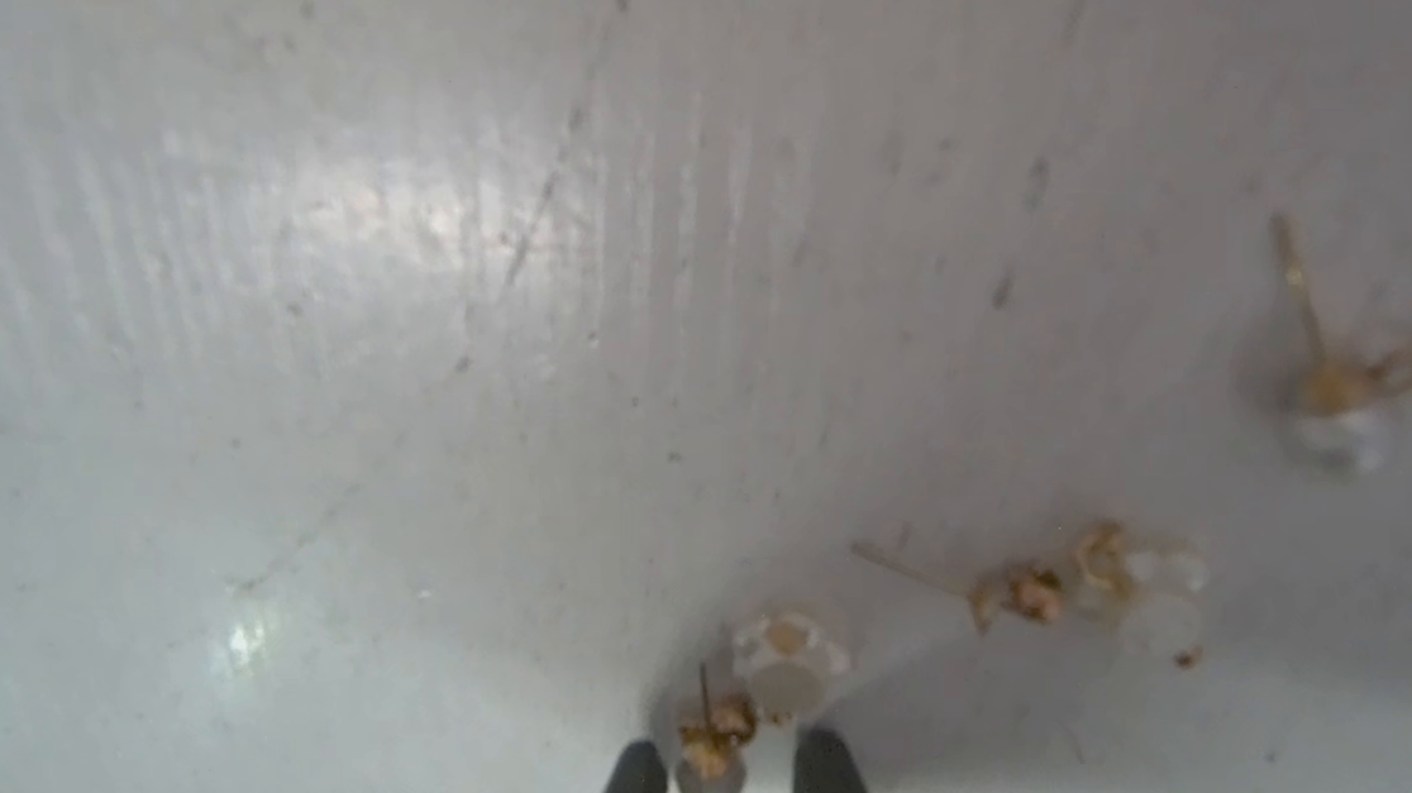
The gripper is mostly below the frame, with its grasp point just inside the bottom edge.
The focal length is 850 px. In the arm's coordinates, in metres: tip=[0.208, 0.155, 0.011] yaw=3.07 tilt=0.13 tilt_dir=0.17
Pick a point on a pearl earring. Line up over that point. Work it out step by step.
Pearl earring: at (711, 775)
Going straight down, the gripper lands at: (692, 774)
Error right in the picture ≈ 0.002 m
Error up in the picture ≈ 0.002 m
Picture right, in the arm's axes = (cos(yaw), sin(yaw)) = (cos(3.07), sin(3.07)) = (-0.997, 0.072)
Picture up, in the arm's axes = (-sin(yaw), cos(yaw)) = (-0.072, -0.997)
Move = error right × picture right + error up × picture up = 0.002 × (-0.997, 0.072) + 0.002 × (-0.072, -0.997) = (-0.002, -0.002) m
Target = tip + move = (0.208, 0.155) + (-0.002, -0.002) = (0.206, 0.153) m
Distance to move = √((-0.002)² + (-0.002)²) = 0.003 m
Lined up before the move (within 0.02 m)? 0.003 < 0.02, so yes
